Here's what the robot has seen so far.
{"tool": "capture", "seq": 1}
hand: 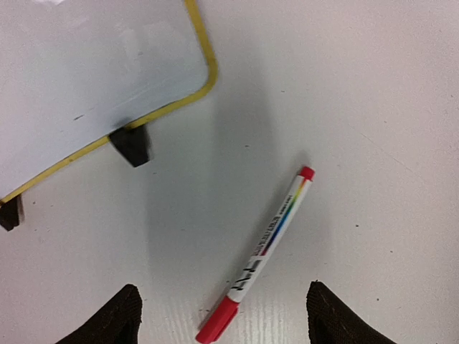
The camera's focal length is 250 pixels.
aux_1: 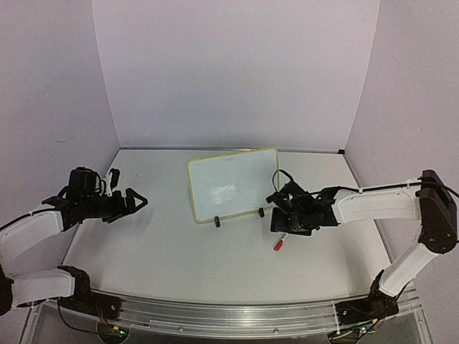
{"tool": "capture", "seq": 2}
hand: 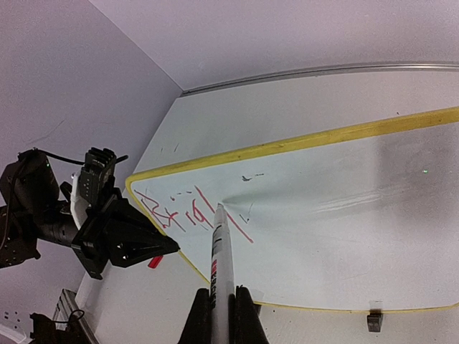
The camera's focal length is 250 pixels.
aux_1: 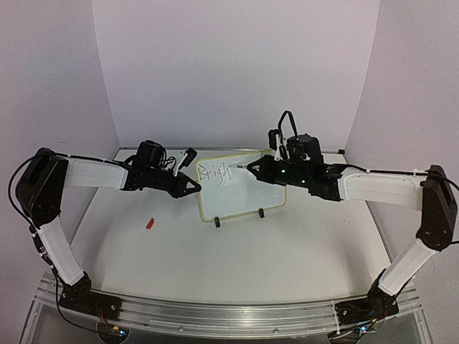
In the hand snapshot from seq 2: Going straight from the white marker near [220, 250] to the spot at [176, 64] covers 685 mm.
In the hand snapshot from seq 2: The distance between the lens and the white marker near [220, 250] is 118 mm.
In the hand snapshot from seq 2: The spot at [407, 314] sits 184 mm from the camera.
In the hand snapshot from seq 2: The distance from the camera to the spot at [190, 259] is 266 mm.
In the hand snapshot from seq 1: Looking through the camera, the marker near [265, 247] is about 159 mm away.
